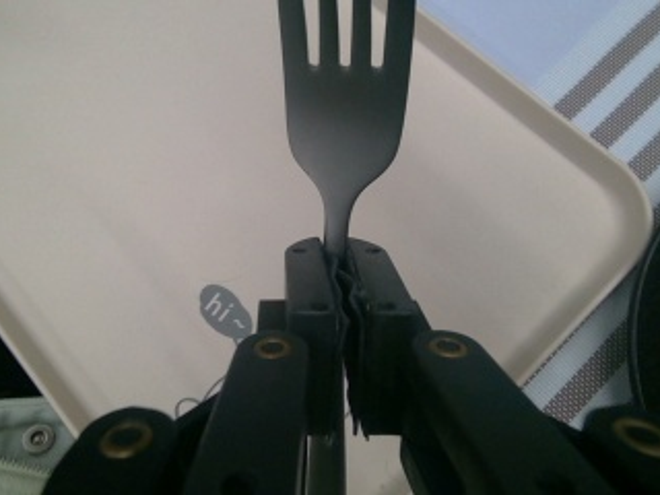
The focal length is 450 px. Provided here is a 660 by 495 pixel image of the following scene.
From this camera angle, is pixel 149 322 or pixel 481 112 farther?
pixel 481 112

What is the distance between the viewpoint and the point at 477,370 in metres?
0.06

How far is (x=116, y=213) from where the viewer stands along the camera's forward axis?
227 millimetres

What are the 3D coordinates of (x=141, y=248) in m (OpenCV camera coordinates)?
(-0.097, 0.001, 0.223)

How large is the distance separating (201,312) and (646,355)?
194 millimetres

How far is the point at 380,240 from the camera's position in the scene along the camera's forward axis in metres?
0.22

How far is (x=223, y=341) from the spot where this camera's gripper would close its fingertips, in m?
0.12

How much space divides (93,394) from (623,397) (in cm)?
24.4

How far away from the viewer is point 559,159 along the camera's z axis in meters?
0.23

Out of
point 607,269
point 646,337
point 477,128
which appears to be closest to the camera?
point 646,337

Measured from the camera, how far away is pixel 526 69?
0.816 feet

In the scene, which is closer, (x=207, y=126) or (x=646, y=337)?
(x=646, y=337)

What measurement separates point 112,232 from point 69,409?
3.46 inches

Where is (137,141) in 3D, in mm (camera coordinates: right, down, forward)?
(-106, -58, 237)

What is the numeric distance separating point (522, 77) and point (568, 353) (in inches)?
5.65

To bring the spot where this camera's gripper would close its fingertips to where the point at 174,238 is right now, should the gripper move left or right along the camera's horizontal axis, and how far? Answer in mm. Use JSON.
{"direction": "left", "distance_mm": 79}

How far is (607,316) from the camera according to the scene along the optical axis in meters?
0.22

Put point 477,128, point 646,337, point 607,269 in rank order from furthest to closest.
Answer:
point 477,128 > point 607,269 > point 646,337

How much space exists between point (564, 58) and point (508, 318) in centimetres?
14.5

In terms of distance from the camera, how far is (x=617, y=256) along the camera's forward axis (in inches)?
8.53

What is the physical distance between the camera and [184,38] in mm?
253

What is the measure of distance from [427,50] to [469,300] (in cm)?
13.6

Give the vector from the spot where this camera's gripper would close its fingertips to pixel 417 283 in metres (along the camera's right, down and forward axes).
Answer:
(0.042, 0.011, 0.107)

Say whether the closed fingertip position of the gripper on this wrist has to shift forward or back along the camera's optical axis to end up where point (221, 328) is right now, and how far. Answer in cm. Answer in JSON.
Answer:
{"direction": "forward", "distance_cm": 10.1}

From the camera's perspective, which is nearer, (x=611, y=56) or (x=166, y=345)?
(x=166, y=345)

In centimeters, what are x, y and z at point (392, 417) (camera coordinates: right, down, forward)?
(1.0, 2.8, 7.5)

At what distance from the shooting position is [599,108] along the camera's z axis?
0.24 metres
